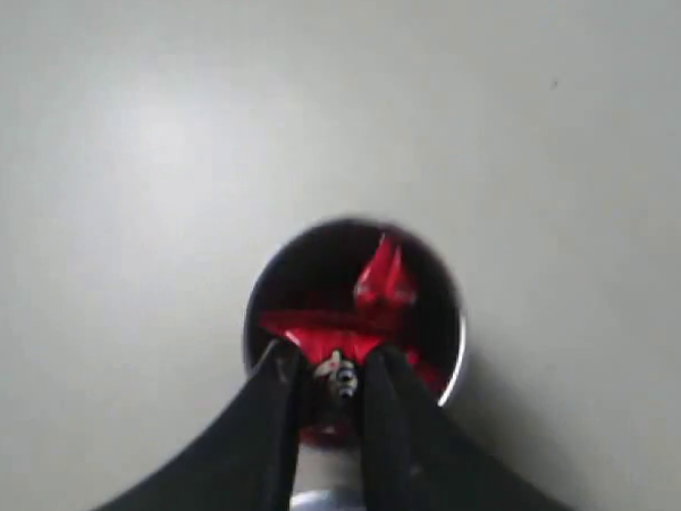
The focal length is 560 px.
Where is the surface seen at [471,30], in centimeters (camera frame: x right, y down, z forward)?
(6.4, -11.0, 27.1)

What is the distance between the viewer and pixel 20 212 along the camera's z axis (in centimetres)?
27.3

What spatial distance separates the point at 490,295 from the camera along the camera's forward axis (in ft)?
0.767

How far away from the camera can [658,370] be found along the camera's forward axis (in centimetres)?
21.7

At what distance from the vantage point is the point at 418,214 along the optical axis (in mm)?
248

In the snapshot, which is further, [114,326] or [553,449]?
[114,326]

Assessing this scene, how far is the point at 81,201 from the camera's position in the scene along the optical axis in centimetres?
27.1

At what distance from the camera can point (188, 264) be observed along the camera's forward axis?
0.834 ft

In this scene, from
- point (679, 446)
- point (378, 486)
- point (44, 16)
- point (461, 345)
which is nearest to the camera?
point (378, 486)

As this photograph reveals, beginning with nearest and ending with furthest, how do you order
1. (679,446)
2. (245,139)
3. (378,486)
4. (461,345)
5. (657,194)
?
1. (378,486)
2. (461,345)
3. (679,446)
4. (657,194)
5. (245,139)

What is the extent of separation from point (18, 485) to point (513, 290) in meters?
0.217

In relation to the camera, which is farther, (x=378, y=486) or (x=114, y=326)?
(x=114, y=326)

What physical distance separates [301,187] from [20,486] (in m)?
0.170

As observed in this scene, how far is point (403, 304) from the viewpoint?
176 mm

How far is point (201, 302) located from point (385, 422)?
0.175 metres

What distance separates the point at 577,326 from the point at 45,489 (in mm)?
223

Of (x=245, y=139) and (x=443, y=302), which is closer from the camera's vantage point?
(x=443, y=302)

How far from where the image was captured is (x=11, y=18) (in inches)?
12.23

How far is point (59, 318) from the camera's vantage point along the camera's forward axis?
254mm

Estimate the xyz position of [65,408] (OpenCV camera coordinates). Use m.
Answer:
(-0.116, 0.064, 0.241)

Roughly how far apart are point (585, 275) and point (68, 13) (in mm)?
297

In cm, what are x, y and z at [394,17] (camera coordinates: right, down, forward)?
(2.7, -12.0, 27.8)

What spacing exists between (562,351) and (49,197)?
244 millimetres
